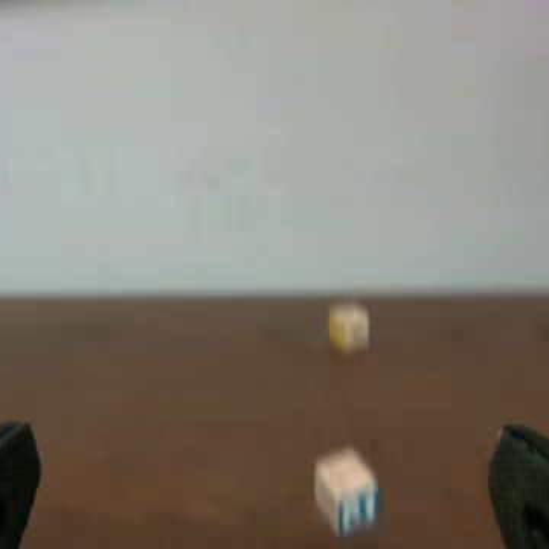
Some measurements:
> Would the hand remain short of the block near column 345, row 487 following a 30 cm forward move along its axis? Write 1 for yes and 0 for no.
0
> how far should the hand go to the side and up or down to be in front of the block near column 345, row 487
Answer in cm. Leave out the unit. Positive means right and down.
(5.4, 18.4)
